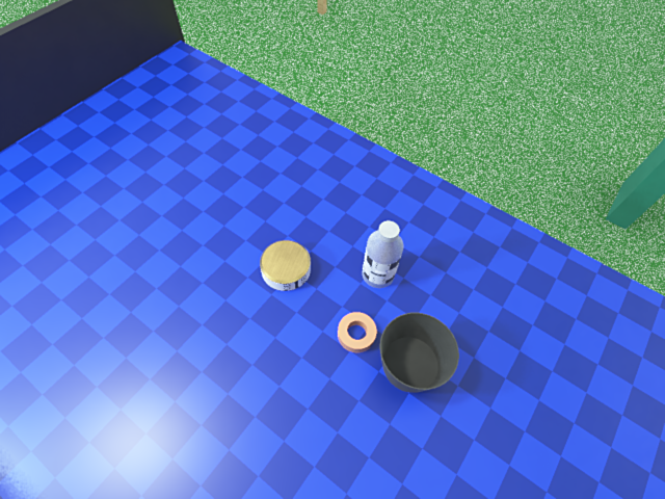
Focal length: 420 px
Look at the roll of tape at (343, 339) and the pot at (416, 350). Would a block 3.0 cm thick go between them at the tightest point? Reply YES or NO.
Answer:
NO
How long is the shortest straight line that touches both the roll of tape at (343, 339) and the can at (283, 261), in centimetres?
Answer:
9.4 cm
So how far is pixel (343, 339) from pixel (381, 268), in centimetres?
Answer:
12.5 cm
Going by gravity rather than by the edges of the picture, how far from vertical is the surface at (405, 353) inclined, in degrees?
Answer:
90°
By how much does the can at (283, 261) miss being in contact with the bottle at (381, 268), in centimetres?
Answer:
9.0 cm
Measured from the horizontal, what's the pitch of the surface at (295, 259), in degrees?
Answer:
0°
